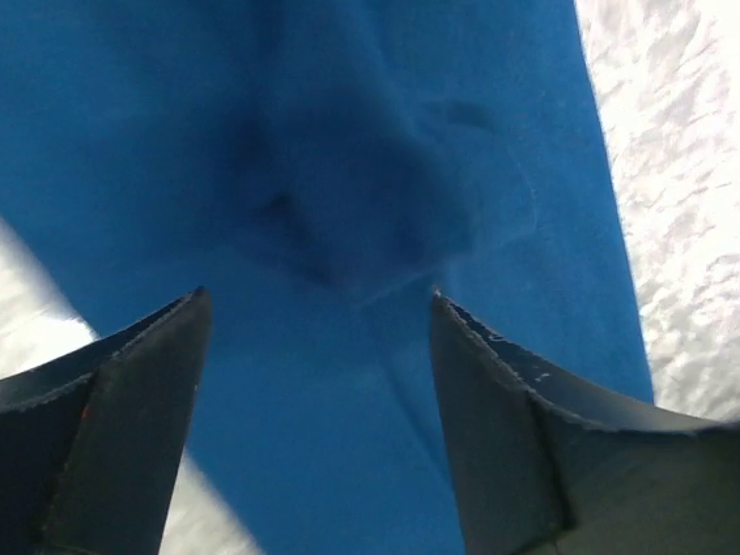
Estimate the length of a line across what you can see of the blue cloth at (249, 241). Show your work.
Real size ≈ 26.1 cm
Edge pixels: (25, 241), (622, 241)
Size in the image = 622 - 25 = 597 px
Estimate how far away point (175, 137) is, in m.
0.178
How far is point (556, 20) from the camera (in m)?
0.208
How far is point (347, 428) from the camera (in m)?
0.237
